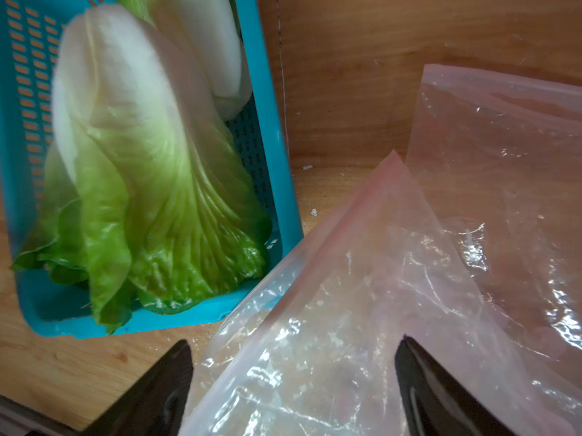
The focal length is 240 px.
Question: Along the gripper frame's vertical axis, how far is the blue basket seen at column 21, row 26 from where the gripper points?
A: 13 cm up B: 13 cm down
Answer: A

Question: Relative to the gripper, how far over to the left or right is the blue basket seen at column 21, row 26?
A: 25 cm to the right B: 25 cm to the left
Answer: B

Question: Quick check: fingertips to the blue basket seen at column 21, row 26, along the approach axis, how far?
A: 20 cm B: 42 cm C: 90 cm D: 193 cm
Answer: A

